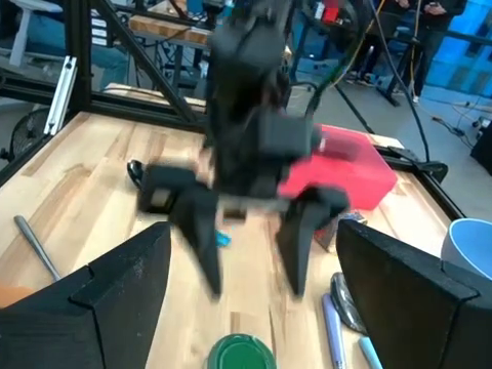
**To get my fingers lined up with the green lid, which way and how far do I move sideways, in millimeters? Reply in plain English.**
Estimate: 5 mm left.

**In the direction the fingers point, how far is the green lid ahead of the jaws, in millimeters? Reply in plain English.**
The green lid is 64 mm ahead.

